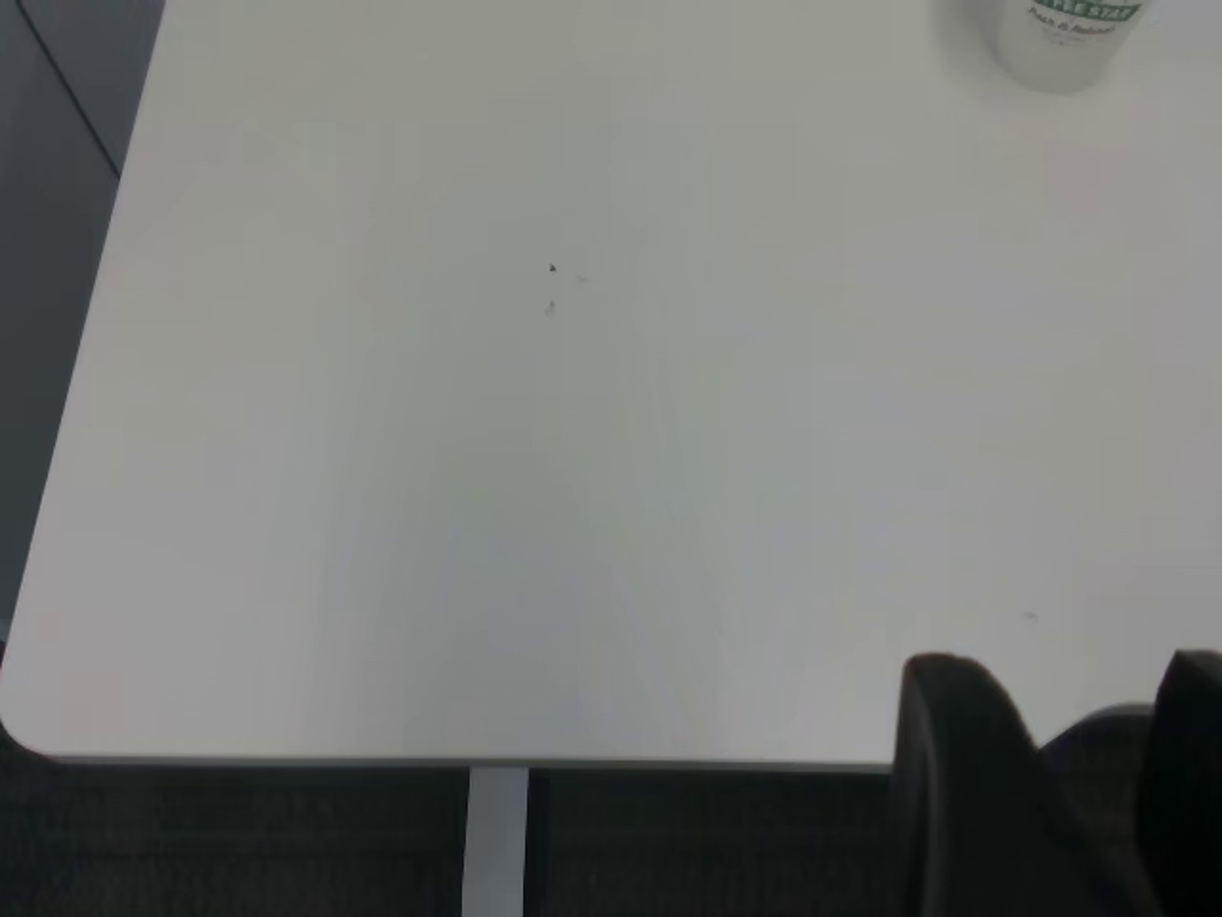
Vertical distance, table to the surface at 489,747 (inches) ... 0.0
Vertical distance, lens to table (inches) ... 18.9
